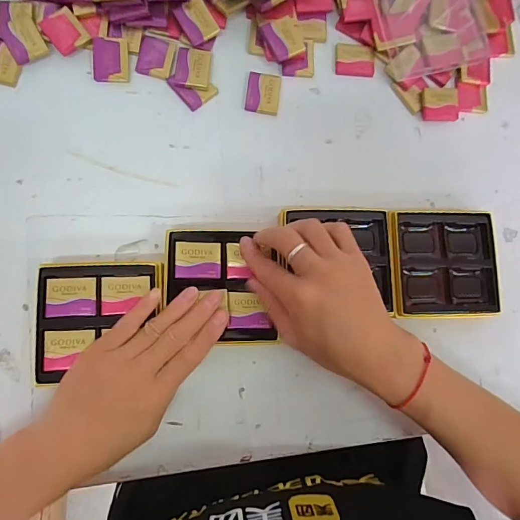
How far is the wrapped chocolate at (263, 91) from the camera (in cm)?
37.5
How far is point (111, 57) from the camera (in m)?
0.356
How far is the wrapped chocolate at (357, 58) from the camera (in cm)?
39.0
